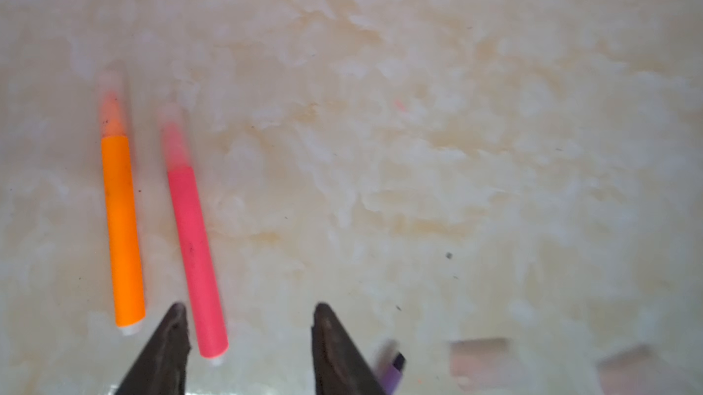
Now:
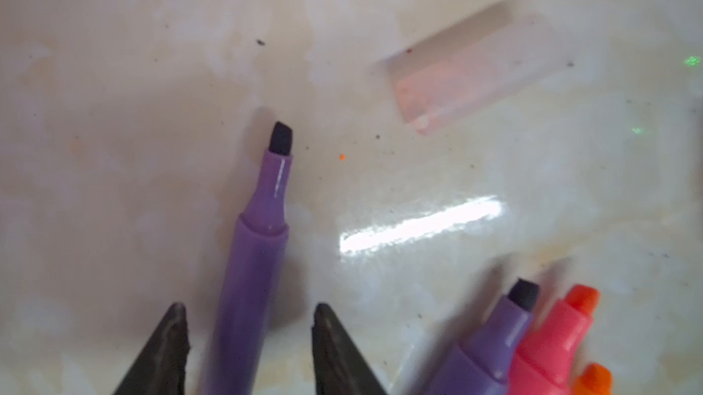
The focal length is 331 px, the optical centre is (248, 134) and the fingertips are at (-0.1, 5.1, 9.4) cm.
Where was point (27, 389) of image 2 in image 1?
out of view
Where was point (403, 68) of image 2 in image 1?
[457, 349]
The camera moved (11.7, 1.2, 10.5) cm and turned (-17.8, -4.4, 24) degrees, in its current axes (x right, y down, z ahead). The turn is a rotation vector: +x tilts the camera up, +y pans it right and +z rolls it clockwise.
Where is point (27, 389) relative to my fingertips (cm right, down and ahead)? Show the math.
Match in image 1: out of view, so can't triangulate
Depth by eye: about 11.1 cm
Right of the camera: about -7.4 cm
Down from the camera: about 8.0 cm
From the fingertips = (right, down, depth) - fingertips = (-7.4, 8.0, 11.1) - (-0.1, 5.1, 9.4) = (-7.3, 2.9, 1.7) cm
Is that point where the fingertips would close? no
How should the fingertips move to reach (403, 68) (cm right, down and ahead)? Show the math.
Match in image 1: (457, 349)
Lens distortion: small
Corrected for the turn = (457, 349) rotated by (17.8, 4.4, -24) degrees = (518, 136)
Disparity in x = 518 - 403 = 115 px
Pixels from centre = 518 - 248 = 270 px
Depth = (focal length * move right - pixels from centre * move ahead) / disparity = (331 * 11.7 - 270 * 10.5) / 115 = (3872.7 - 2835) / 115 = 1037.7 / 115 = 9.0 cm
Right of the camera = (x - centre x) * depth / focal length = (403 - 248) * 9.0 / 331 = 4.2 cm
Down from the camera = (y - centre y) * depth / focal length = (68 - 134) * 9.0 / 331 = -1.8 cm
From the fingertips = (right, down, depth) - fingertips = (4.2, -1.8, 9.0) - (-0.1, 5.1, 9.4) = (4.3, -6.9, -0.4) cm
Is that point where the fingertips would close? no
